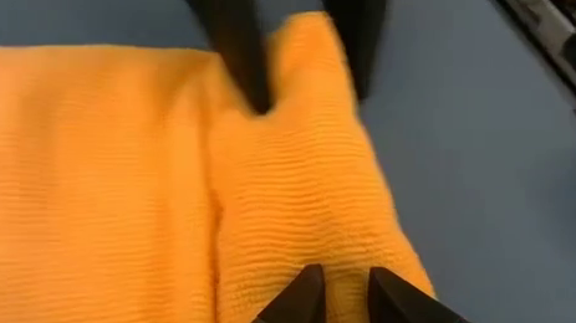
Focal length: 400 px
Can you confirm the cloth near (125, 206) lies to the right of the end effector? (yes/no)

No.

From the gripper's perspective, how far above or below its aim is the cloth near (125, 206)?

15 mm up.

How far forward until the jaws are level with the cloth near (125, 206)?

25 mm.

